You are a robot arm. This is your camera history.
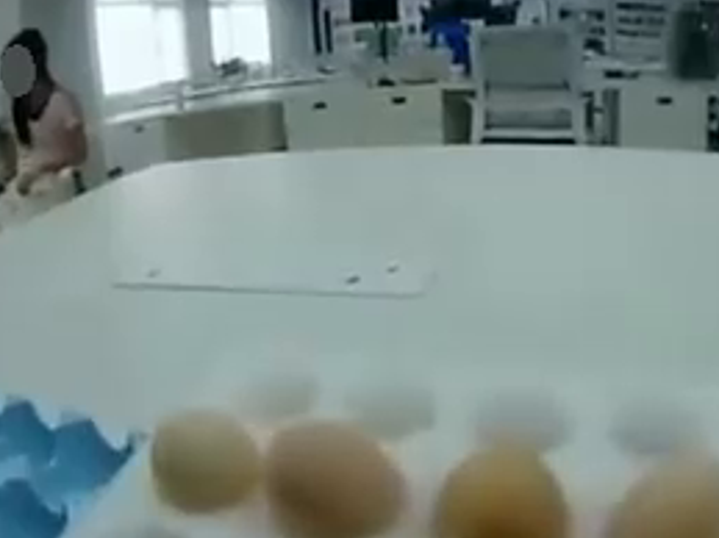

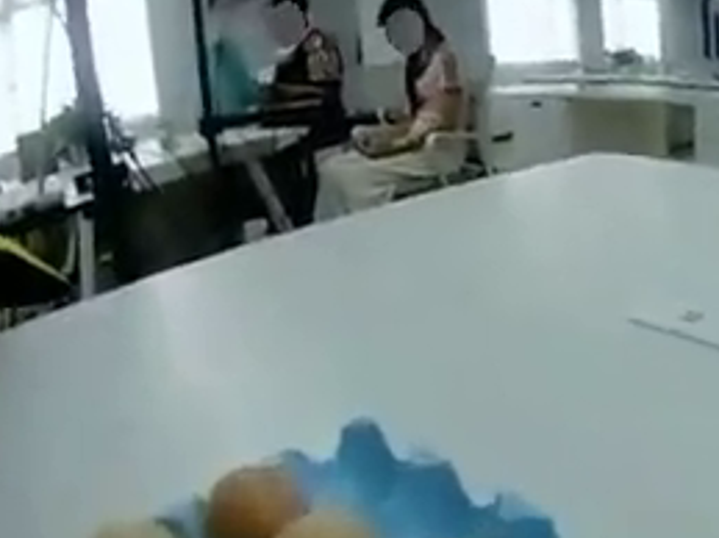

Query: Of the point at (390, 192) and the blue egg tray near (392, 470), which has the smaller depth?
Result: blue egg tray near (392, 470)
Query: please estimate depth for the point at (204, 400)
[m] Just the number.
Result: 0.353
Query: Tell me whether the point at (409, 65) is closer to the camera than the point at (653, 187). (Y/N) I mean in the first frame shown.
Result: N
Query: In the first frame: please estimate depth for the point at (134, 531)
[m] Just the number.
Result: 0.174
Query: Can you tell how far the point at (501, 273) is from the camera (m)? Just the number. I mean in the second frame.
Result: 0.488
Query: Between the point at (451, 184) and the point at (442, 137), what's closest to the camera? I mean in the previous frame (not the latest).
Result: point at (451, 184)
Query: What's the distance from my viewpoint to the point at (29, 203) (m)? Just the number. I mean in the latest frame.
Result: 0.575
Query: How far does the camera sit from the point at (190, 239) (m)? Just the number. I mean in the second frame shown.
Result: 2.150
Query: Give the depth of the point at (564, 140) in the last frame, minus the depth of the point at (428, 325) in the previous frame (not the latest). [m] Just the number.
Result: 2.571
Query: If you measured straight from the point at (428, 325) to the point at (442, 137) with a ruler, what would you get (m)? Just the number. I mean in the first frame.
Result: 2.252
